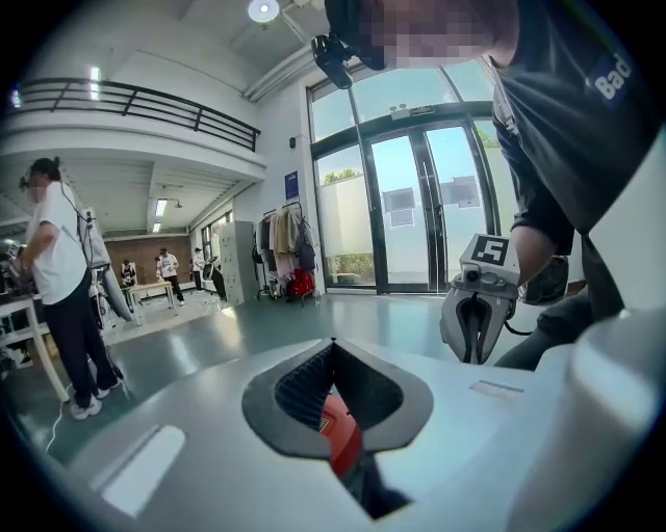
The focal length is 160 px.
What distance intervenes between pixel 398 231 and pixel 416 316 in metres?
1.23

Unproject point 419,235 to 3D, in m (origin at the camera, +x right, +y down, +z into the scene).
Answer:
(1.230, -0.409, 2.045)

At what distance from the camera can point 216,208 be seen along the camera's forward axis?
403.0 centimetres

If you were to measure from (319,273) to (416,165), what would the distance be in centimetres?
231.3

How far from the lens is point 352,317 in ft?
5.84

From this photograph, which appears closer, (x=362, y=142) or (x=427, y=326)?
(x=427, y=326)

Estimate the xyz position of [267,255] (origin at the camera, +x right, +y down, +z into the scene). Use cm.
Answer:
(-107.3, -15.0, 248.4)

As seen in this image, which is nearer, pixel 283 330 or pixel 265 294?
pixel 283 330

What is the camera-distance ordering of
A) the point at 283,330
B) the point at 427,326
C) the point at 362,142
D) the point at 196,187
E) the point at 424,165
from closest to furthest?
the point at 427,326 < the point at 283,330 < the point at 424,165 < the point at 362,142 < the point at 196,187

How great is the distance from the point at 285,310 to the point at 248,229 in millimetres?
2057

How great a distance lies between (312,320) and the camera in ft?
5.89

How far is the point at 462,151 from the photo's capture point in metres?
1.54

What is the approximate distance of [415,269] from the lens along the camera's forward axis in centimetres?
213.9

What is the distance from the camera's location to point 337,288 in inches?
108.67

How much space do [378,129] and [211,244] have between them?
6.34 meters

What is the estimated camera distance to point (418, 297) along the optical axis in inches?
80.87

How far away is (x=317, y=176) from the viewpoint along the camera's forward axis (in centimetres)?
268.8
